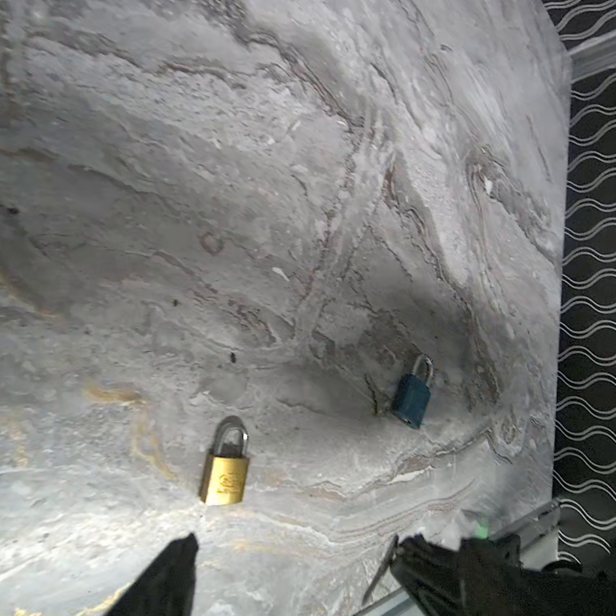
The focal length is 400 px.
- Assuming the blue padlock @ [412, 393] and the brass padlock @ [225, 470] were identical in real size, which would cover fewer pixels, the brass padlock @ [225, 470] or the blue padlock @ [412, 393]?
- The blue padlock
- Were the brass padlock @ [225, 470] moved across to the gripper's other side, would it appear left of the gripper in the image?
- No
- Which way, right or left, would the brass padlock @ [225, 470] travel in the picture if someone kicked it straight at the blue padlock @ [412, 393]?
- Right
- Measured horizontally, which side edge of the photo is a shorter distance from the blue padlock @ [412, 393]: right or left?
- Right
